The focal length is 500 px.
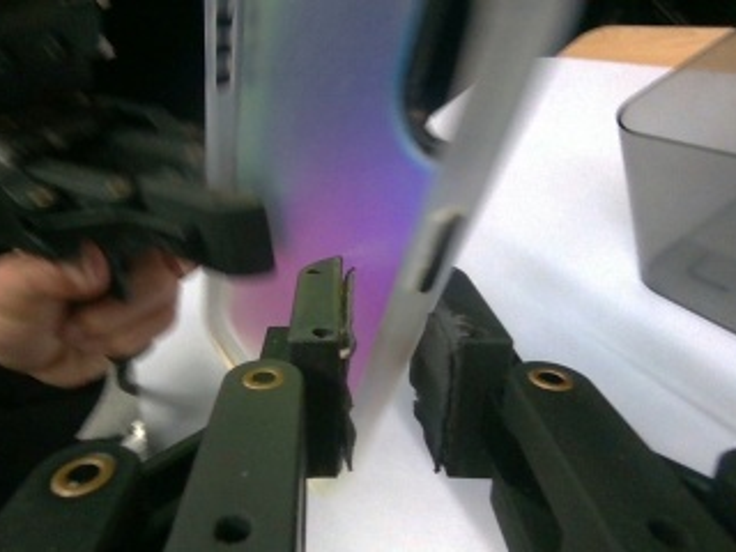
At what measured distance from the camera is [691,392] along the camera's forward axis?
9.03 inches

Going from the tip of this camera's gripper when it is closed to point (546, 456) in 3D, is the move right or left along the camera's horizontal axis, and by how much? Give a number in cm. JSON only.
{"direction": "right", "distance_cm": 2.1}

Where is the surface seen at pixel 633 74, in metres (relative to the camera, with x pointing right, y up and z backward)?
(0.222, 0.170, -0.438)

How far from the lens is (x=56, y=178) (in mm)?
142

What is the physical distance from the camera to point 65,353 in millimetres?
208

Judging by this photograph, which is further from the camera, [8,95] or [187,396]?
[187,396]

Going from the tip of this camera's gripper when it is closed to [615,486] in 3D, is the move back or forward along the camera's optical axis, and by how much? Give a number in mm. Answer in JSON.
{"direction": "back", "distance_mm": 59}

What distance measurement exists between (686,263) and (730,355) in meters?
0.044

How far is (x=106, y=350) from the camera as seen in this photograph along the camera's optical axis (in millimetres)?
207

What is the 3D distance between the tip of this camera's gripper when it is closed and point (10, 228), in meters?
0.120

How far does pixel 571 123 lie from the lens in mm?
422

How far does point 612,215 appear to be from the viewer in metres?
0.327

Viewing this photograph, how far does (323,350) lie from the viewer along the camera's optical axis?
7.4cm

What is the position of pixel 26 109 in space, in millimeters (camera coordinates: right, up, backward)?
(-125, 61, -172)

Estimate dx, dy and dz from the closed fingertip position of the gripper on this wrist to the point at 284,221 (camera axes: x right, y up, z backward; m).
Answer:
(-0.023, 0.021, -0.023)

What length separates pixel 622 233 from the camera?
31.2cm

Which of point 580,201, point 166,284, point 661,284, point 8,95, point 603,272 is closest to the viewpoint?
point 8,95

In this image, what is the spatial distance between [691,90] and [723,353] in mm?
121

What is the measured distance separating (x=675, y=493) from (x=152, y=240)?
12.9cm

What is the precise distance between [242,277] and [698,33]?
52.8 cm

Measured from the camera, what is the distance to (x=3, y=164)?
5.84 inches

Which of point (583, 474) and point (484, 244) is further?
point (484, 244)

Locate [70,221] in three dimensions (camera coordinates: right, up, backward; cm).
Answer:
(-8.5, 1.5, -13.5)

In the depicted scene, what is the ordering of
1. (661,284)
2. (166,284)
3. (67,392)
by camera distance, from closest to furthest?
(166,284), (67,392), (661,284)

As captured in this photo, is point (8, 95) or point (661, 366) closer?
point (8, 95)

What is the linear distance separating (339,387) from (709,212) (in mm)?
200

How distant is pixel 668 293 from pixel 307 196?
0.218m
